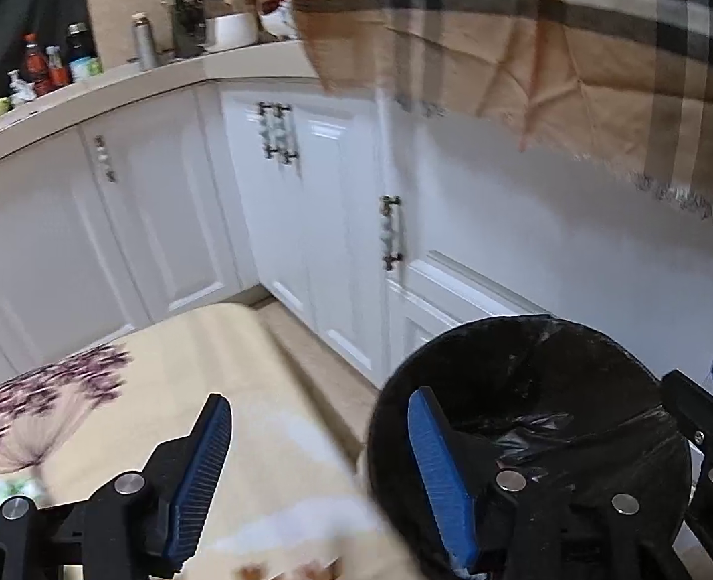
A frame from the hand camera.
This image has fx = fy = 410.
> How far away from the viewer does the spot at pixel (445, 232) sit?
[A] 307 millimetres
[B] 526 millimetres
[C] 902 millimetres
[B] 526 millimetres
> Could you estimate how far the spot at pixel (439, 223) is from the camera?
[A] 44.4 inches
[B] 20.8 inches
[B] 20.8 inches
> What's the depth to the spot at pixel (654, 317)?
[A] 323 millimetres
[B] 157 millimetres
[A] 323 millimetres
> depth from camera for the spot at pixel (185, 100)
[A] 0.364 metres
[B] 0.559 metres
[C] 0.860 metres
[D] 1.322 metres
[C] 0.860 metres
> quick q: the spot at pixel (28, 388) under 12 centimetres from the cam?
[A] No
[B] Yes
[A] No
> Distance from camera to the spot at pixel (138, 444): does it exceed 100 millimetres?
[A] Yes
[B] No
[A] Yes
